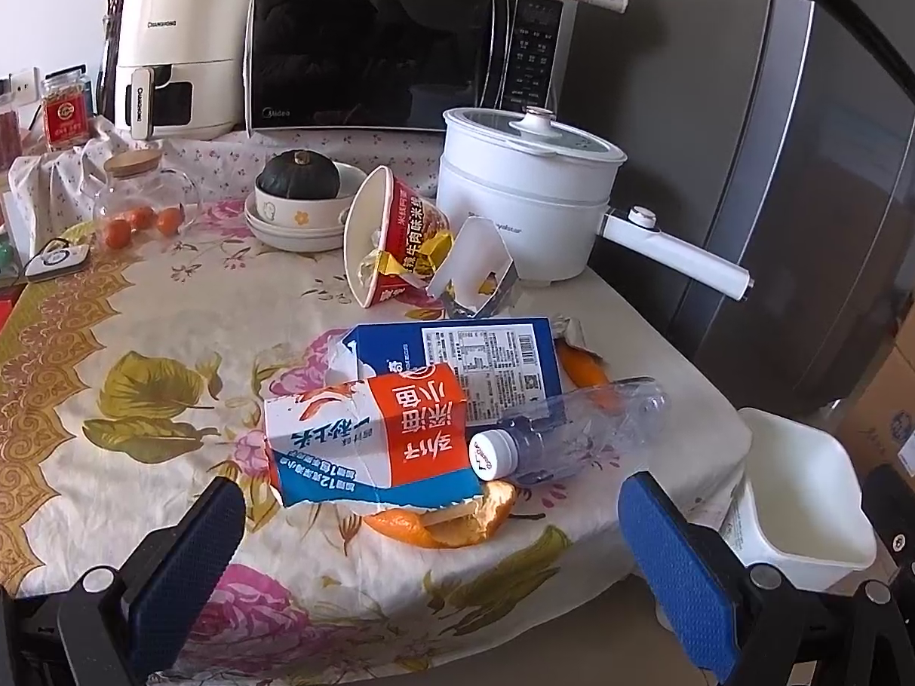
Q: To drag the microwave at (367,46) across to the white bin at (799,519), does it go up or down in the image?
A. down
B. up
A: A
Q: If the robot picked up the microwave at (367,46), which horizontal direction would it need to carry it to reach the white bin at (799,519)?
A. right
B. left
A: A
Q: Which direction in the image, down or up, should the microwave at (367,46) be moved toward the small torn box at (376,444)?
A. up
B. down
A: B
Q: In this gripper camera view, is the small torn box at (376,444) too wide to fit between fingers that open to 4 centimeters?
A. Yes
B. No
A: A
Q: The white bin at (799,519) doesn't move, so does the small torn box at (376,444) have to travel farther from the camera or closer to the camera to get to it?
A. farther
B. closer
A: A
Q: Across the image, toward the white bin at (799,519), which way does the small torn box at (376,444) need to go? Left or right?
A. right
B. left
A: A
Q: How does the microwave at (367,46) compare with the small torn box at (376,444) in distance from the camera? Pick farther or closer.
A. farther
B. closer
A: A
